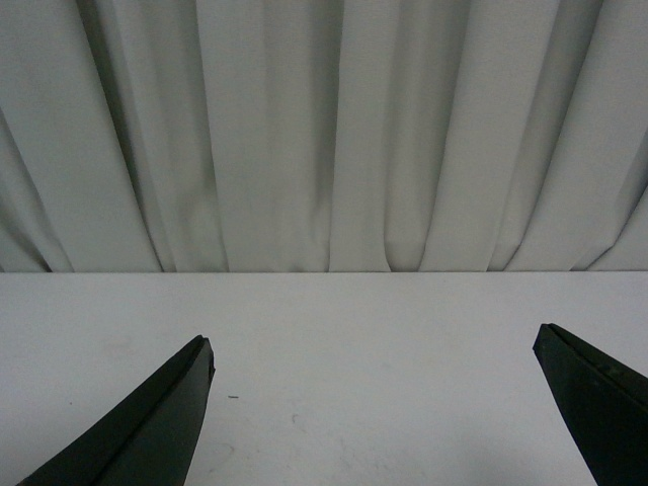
Operator: Depth of the bare white table at x=354, y=334 from the viewer, in centimeters? No need to be exact. Return JSON.
Robot: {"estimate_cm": 49}
Operator: What's the range from the camera to the point at x=396, y=124, in centimeters? No need to be exact. Return JSON.
Robot: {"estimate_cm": 46}
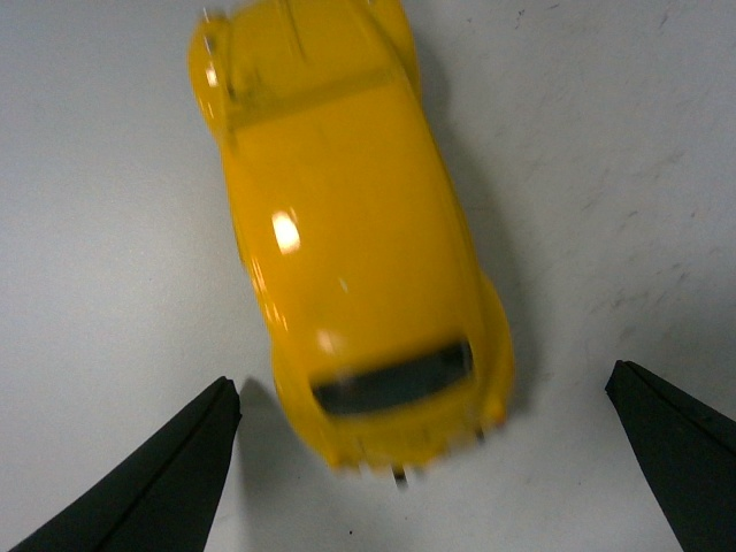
Operator: Depth of the beetle at x=357, y=253 from the viewer, in centimeters? No need to be exact. Return JSON.
Robot: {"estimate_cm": 7}
Operator: What's the range from the camera to the point at x=303, y=35, in centimeters? No need to be exact. Return JSON.
Robot: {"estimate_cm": 8}
